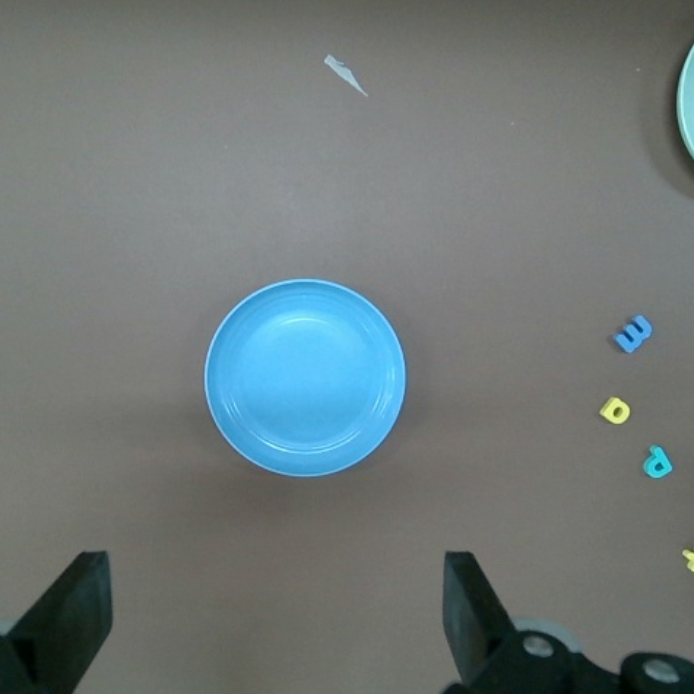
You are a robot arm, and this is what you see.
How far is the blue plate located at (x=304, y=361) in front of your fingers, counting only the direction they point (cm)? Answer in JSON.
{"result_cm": 41.5}
